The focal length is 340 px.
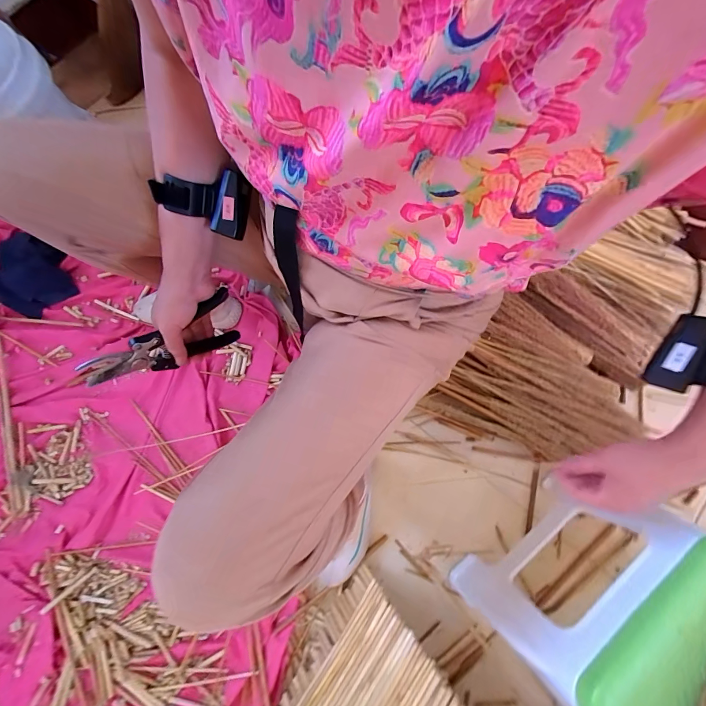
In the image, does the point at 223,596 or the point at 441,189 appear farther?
the point at 223,596

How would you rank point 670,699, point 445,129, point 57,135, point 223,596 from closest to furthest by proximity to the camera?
point 445,129, point 223,596, point 670,699, point 57,135

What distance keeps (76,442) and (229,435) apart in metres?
0.331

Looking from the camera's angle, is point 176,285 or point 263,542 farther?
point 176,285

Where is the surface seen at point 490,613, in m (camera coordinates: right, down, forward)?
(0.204, 0.386, 0.506)

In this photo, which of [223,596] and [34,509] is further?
[34,509]

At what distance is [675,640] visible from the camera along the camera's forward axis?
331 mm

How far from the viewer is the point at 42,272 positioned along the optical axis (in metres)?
0.736

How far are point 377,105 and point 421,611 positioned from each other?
75.4cm

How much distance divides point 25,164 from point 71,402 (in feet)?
1.621

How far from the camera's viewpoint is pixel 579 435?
615 millimetres

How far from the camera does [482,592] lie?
54.8cm

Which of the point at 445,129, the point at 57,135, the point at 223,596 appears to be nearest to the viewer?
the point at 445,129

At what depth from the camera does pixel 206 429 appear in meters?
0.704

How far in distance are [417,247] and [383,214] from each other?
34mm

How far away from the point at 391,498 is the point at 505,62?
68.6 cm

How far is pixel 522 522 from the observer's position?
25.59 inches

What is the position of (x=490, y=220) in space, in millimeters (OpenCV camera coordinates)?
(82, -78, 202)

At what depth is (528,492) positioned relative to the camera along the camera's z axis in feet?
2.192

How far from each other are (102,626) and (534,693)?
30.06 inches

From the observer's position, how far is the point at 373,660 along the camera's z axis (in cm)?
51.3

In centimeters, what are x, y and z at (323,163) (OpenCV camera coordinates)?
(-1.9, -11.9, 21.4)

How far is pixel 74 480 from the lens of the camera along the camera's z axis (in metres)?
0.697
